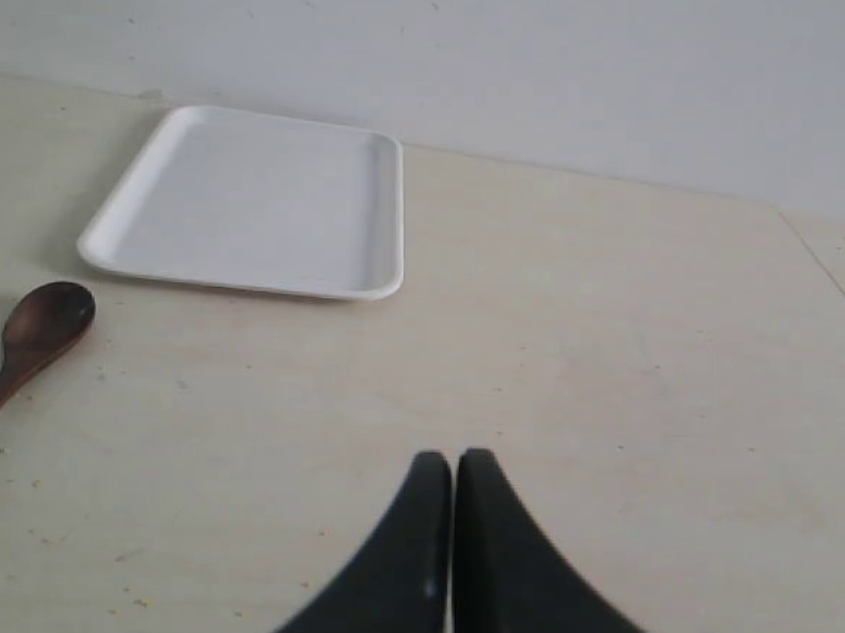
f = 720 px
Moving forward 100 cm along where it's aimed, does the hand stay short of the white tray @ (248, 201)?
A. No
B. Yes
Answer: A.
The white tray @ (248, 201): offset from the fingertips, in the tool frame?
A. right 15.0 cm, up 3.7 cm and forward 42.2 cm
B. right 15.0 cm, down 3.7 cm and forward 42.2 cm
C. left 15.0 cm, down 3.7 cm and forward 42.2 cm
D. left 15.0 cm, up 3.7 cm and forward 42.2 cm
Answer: C.
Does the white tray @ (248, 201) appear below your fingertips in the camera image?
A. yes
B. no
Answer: B.
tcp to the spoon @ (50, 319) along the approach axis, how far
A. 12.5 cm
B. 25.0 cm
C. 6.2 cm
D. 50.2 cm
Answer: B.
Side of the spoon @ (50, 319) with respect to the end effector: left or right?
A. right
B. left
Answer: B.
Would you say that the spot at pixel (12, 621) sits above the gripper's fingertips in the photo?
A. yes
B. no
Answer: B.
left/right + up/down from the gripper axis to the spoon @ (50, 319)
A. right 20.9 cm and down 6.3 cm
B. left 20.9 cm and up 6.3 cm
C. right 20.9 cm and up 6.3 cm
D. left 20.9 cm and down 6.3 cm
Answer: D.
